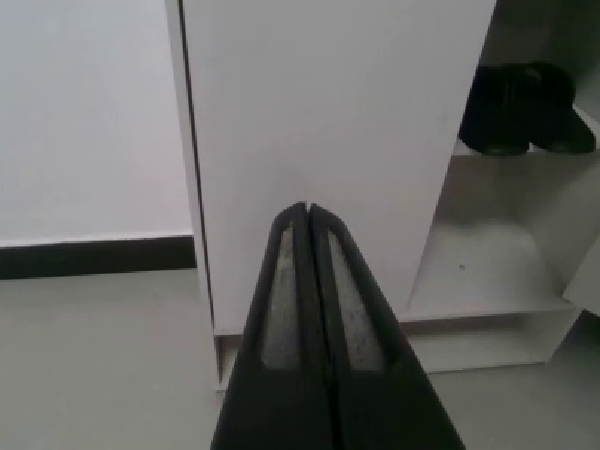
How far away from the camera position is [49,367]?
1.970 ft

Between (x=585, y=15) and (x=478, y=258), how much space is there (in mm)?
286

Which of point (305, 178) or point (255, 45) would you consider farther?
point (305, 178)

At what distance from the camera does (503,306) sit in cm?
56.7

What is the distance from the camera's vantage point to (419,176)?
413 mm

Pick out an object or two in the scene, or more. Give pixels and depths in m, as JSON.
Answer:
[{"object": "black slippers", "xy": [524, 109], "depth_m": 0.521}]

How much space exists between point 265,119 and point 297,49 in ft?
0.173

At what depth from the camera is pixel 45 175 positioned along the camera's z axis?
0.610 metres

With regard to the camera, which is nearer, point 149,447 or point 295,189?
point 295,189

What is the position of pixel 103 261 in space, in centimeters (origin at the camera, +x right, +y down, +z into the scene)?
(-29.0, 5.4, 70.0)

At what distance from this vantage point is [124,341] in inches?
24.94

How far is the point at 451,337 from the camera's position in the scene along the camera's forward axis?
654 mm

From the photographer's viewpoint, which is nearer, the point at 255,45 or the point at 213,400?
the point at 255,45

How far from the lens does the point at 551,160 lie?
0.604 metres

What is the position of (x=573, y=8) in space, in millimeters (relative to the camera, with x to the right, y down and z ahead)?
(298, -237, 561)

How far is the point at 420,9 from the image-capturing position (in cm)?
32.4

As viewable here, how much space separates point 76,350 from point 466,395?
50.4 centimetres

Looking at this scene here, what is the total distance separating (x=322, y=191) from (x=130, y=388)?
373 millimetres
